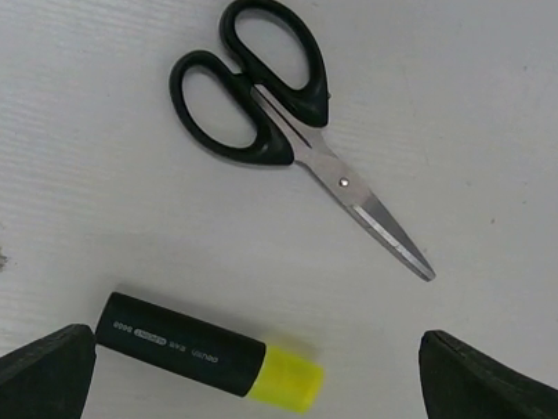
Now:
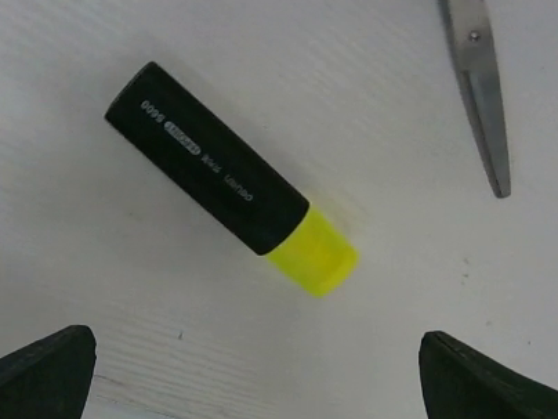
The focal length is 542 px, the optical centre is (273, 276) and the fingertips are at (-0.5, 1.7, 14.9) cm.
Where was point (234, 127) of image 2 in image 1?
[190, 311]
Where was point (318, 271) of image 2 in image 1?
[295, 392]
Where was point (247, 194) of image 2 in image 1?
[213, 357]
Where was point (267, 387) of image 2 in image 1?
out of view
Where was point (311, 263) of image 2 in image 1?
[286, 388]
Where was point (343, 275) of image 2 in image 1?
[317, 388]
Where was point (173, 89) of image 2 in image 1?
[134, 304]
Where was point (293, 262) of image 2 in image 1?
[271, 392]
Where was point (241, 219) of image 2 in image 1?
[216, 376]
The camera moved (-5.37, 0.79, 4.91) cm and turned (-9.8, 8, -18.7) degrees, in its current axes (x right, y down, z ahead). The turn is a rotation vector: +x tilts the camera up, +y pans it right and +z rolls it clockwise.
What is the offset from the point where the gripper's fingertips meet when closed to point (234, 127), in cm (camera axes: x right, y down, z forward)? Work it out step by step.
Match in image 1: (190, 311)
Lens distortion: small
With the camera's turn undone = (190, 311) rotated by (9.8, -8, 18.7) degrees = (119, 177)
Shift in x = 119 - 234 = -115 px
Pixels from centre = 119 - 273 = -154 px
Depth = (focal length * move right - pixels from centre * move ahead) / shift = (542 * (-5.37) - (-154) * 4.91) / (-115) = (-2910.54 - (-756.14)) / (-115) = -2154.4 / (-115) = 18.7 cm
Right of the camera = (x - centre x) * depth / focal length = (234 - 273) * 18.7 / 542 = -1.3 cm
Down from the camera = (y - centre y) * depth / focal length = (127 - 276) * 18.7 / 542 = -5.1 cm
From the fingertips = (right, down, depth) - fingertips = (-1.3, -5.1, 18.7) - (-0.5, 1.7, 14.9) = (-0.8, -6.8, 3.8) cm
Would closing now pinch that exact spot? no
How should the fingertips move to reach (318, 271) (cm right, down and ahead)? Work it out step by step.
Match in image 1: (295, 392)
Lens distortion: small
With the camera's turn undone = (295, 392) rotated by (9.8, -8, 18.7) degrees = (198, 288)
Shift in x = 198 - 318 = -120 px
Pixels from centre = 198 - 273 = -75 px
Depth = (focal length * move right - pixels from centre * move ahead) / shift = (542 * (-5.37) - (-75) * 4.91) / (-120) = (-2910.54 - (-368.25)) / (-120) = -2542.29 / (-120) = 21.2 cm
Right of the camera = (x - centre x) * depth / focal length = (318 - 273) * 21.2 / 542 = 1.8 cm
Down from the camera = (y - centre y) * depth / focal length = (271 - 276) * 21.2 / 542 = -0.2 cm
From the fingertips = (right, down, depth) - fingertips = (1.8, -0.2, 21.2) - (-0.5, 1.7, 14.9) = (2.3, -1.9, 6.3) cm
Would closing now pinch that exact spot? no
